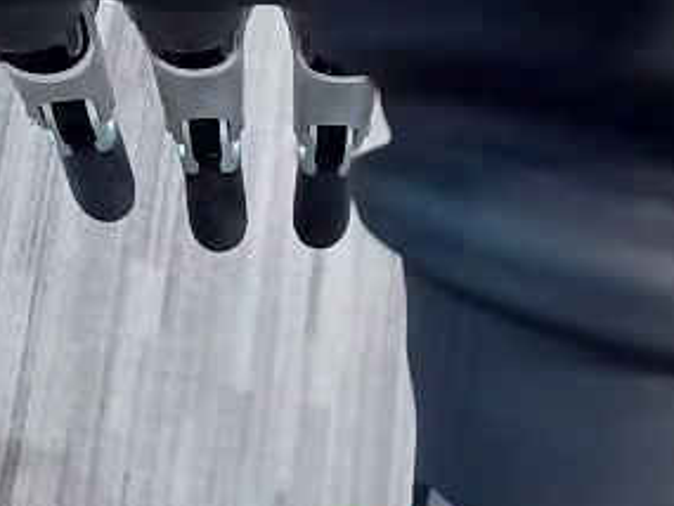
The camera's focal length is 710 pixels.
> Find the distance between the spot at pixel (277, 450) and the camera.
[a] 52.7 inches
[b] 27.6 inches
[b]
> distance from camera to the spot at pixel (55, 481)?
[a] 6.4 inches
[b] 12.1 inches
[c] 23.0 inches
[c]
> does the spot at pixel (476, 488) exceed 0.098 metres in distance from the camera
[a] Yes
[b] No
[b]
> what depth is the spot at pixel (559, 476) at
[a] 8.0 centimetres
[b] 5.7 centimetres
[b]
